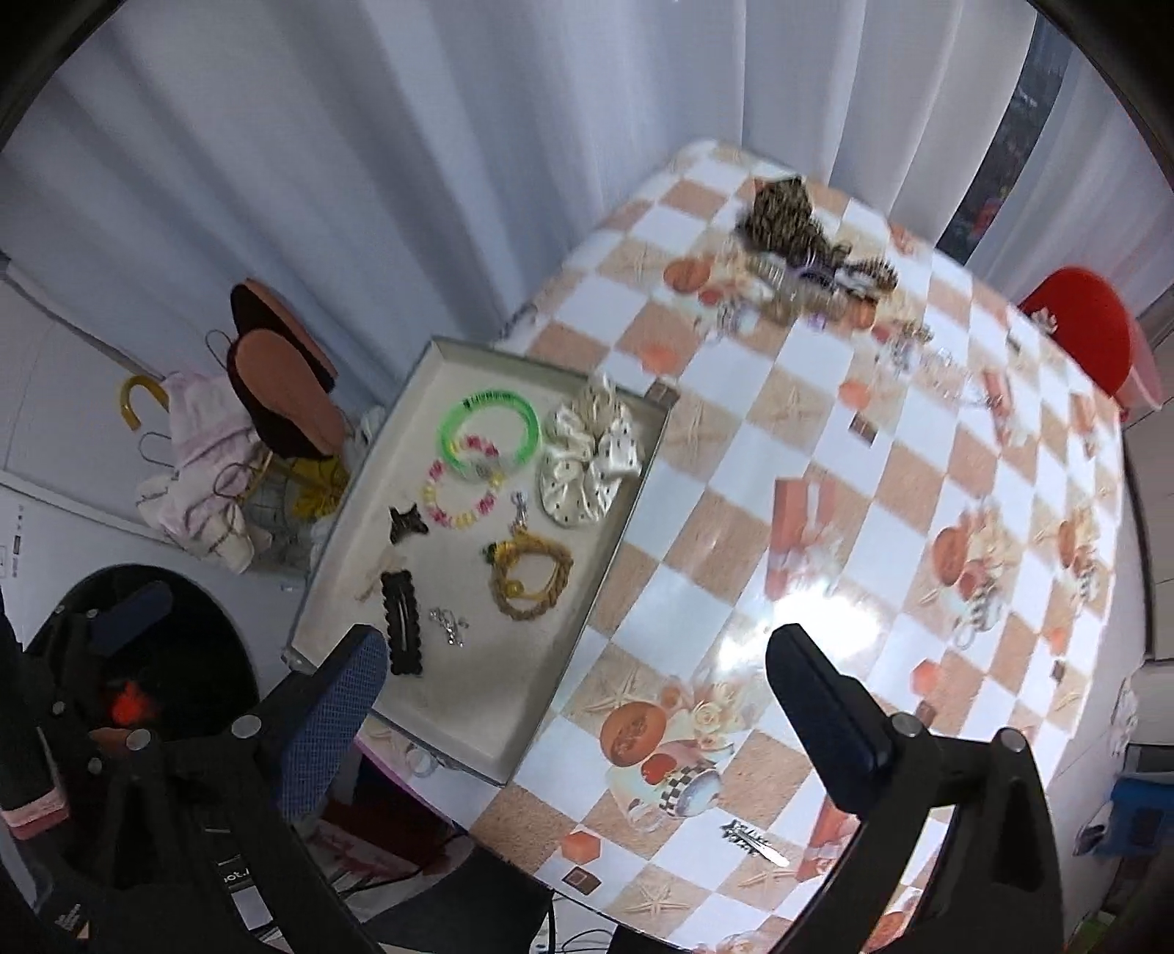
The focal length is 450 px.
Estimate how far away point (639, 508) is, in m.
0.332
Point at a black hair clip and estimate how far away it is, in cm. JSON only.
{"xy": [401, 607], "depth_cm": 32.3}
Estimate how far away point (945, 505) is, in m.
0.295
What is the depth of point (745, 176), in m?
0.418
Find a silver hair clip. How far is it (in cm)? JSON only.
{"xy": [438, 614], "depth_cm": 32.3}
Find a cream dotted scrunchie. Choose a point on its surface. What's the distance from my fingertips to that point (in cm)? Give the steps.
Where the fingertips would meet: at (579, 624), depth: about 12.9 cm
Cream dotted scrunchie: at (593, 448), depth: about 32.2 cm
Ahead = object depth - fingertip depth = 32.2 - 12.9 = 19.3 cm
Right of the fingertips: about 1.2 cm
Down from the fingertips: about -7.3 cm
Total distance = sqrt(ahead^2 + right^2 + down^2) = sqrt(19.3^2 + 1.2^2 + (-7.3)^2) = 20.7 cm
